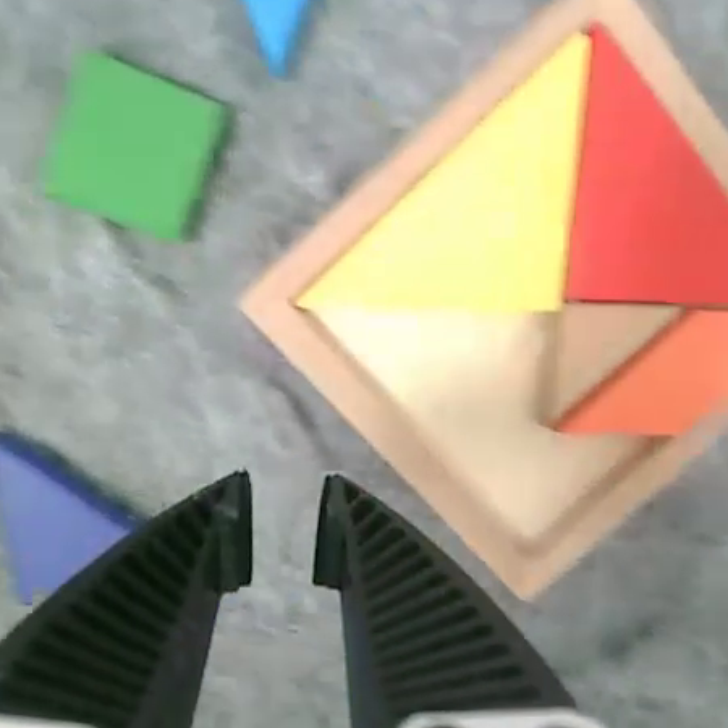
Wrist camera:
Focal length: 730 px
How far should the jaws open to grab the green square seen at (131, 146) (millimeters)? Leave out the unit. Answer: 39
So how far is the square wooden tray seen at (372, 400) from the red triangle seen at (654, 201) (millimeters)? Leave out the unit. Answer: 86
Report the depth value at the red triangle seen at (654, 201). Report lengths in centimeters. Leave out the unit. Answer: 18.5
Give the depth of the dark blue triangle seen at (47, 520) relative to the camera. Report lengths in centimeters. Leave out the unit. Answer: 19.4
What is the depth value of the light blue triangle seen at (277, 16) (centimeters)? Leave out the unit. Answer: 17.6
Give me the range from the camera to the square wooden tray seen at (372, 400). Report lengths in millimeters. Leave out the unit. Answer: 195
